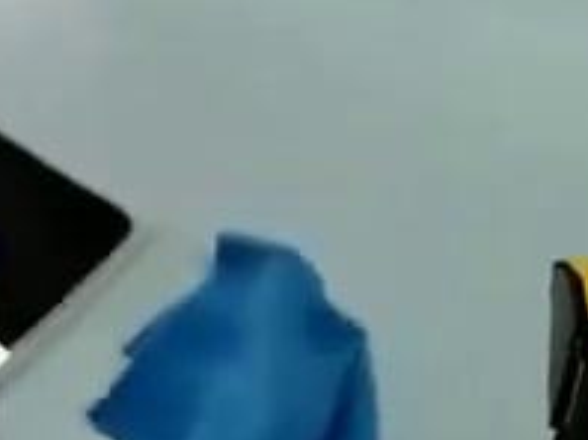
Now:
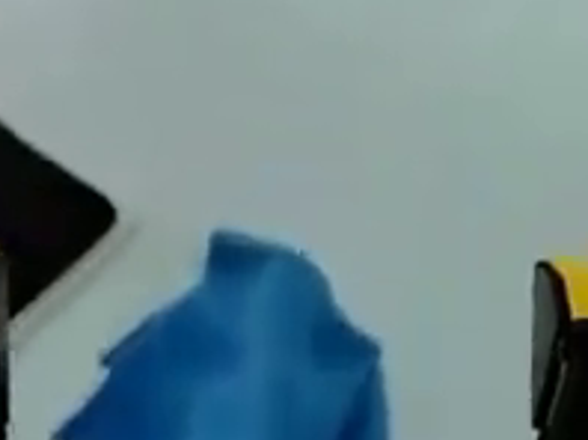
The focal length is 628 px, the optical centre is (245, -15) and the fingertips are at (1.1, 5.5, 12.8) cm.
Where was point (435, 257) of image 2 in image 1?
[414, 256]
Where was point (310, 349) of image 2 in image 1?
[305, 334]
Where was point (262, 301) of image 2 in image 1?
[264, 294]
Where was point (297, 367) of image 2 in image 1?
[295, 350]
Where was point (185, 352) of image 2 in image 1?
[196, 340]
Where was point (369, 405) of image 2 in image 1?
[358, 381]
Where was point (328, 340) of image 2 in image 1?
[320, 326]
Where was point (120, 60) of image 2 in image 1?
[124, 90]
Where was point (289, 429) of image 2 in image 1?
[290, 403]
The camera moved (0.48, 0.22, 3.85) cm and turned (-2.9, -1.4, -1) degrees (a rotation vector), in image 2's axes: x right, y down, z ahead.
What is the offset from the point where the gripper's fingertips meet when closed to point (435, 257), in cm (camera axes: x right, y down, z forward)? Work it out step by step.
In image 1: (414, 256)
Lens distortion: large, but it has little effect on this depth
Corrected for the turn = (414, 256) rotated by (2.9, 1.4, 1) degrees = (423, 224)
Disparity in y = 224 - 257 = -33 px
Pixels from centre = 224 - (-15) = 239 px
Depth = (focal length × move down - pixels from centre × move ahead) / disparity = (628 × 0.22 - 239 × 3.85) / (-33) = (138.16 - 920.15) / (-33) = -781.99 / (-33) = 23.7 cm
Right of the camera ≈ 7.9 cm
Down from the camera ≈ 11.4 cm
Offset = (right, down, depth) - fingertips = (7.9, 11.4, 23.7) - (1.1, 5.5, 12.8) = (6.8, 5.9, 10.9) cm
Is that point where the fingertips would close? no
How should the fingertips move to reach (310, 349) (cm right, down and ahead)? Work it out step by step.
In image 1: (305, 334)
Lens distortion: large, but it has little effect on this depth
Corrected for the turn = (305, 334) rotated by (2.9, 1.4, 1) degrees = (313, 295)
Disparity in y = 295 - 349 = -54 px
Pixels from centre = 295 - (-15) = 310 px
Depth = (focal length × move down - pixels from centre × move ahead) / disparity = (628 × 0.22 - 310 × 3.85) / (-54) = (138.16 - 1193.5) / (-54) = -1055.34 / (-54) = 19.5 cm
Right of the camera ≈ 2.3 cm
Down from the camera ≈ 12.9 cm
Offset = (right, down, depth) - fingertips = (2.3, 12.9, 19.5) - (1.1, 5.5, 12.8) = (1.2, 7.4, 6.7) cm
Is that point where the fingertips would close? no
